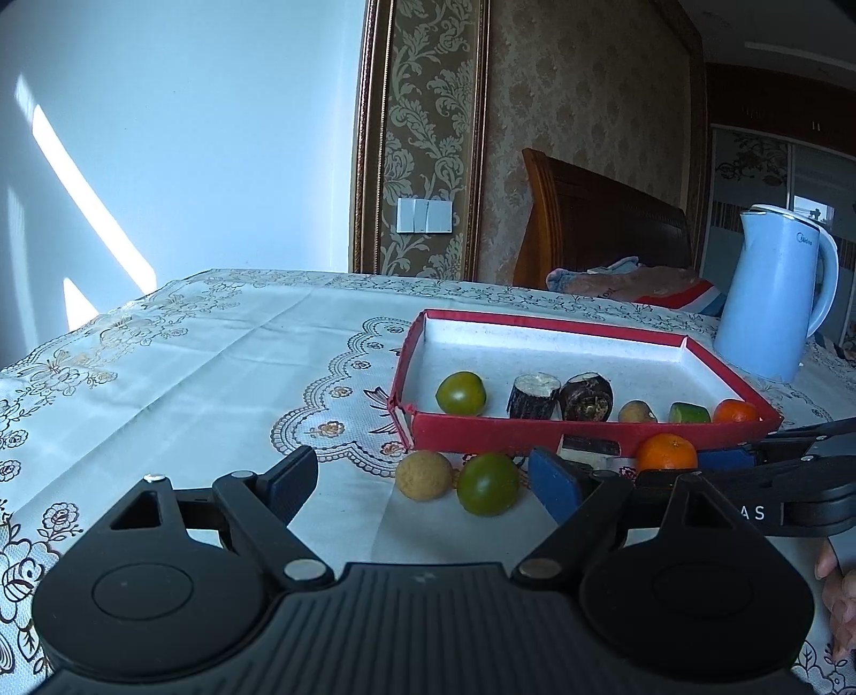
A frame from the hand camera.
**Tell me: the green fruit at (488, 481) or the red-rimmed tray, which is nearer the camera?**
The green fruit.

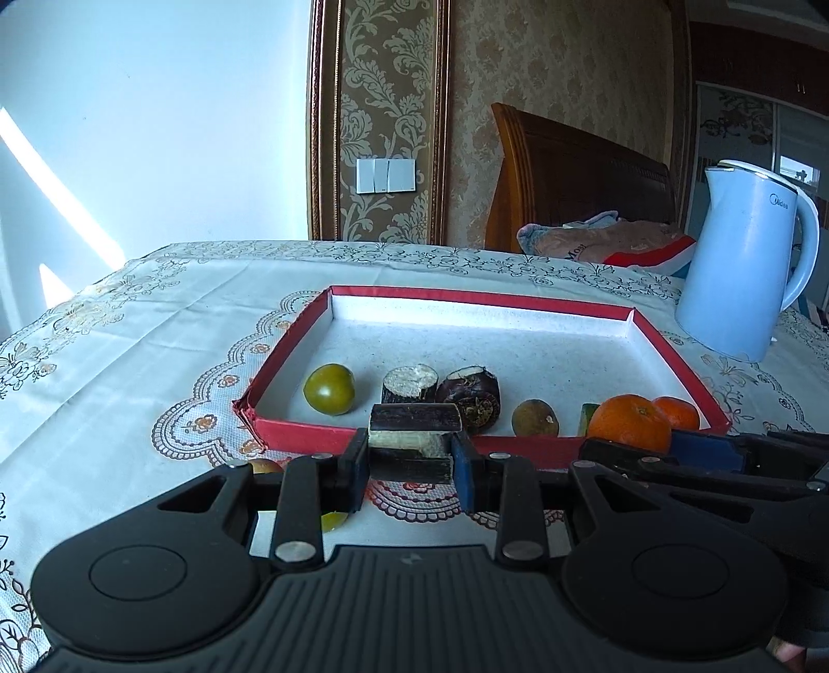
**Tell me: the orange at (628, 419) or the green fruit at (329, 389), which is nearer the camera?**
The orange.

